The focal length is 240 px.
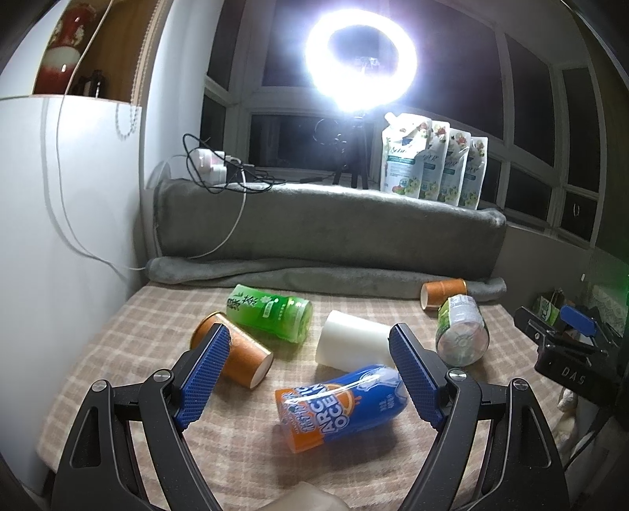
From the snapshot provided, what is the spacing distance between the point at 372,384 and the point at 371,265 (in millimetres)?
320

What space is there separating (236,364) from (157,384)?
18.4 centimetres

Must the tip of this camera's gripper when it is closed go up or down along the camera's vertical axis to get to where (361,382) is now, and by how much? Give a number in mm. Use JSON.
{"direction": "down", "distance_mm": 76}

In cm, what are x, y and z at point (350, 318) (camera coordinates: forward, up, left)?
(28.5, -6.9, -4.9)

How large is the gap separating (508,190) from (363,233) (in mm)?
1381

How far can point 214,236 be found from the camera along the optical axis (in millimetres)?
466

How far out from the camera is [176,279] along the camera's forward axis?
42.6 centimetres

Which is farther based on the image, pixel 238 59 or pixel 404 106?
pixel 404 106

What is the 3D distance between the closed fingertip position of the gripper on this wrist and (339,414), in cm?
10.7

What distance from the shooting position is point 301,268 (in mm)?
471

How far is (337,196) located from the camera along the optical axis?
17.51 inches

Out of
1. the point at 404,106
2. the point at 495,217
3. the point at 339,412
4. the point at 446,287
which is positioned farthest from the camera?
the point at 404,106

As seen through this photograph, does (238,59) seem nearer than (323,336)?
No

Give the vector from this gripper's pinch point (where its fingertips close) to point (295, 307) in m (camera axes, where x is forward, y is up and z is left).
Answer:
(0.184, -0.026, 0.019)

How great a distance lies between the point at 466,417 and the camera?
0.051m

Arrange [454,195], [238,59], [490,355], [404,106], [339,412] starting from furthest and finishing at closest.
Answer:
[404,106] → [238,59] → [454,195] → [490,355] → [339,412]

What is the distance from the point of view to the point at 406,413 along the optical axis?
0.730 ft

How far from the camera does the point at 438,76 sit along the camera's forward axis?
0.909 m

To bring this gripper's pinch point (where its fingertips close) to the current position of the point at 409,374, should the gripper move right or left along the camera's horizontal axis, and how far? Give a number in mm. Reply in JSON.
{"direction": "right", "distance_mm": 42}

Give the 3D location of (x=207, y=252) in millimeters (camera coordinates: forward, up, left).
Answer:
(480, 19, 216)

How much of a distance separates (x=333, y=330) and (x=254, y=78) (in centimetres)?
120.9

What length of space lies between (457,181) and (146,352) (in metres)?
0.749

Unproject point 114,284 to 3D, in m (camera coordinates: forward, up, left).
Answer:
(0.376, -0.047, 0.401)

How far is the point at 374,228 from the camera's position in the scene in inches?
18.22

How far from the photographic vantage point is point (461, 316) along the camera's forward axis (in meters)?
0.280

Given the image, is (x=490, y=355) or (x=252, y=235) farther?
(x=252, y=235)

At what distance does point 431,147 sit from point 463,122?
0.895 metres
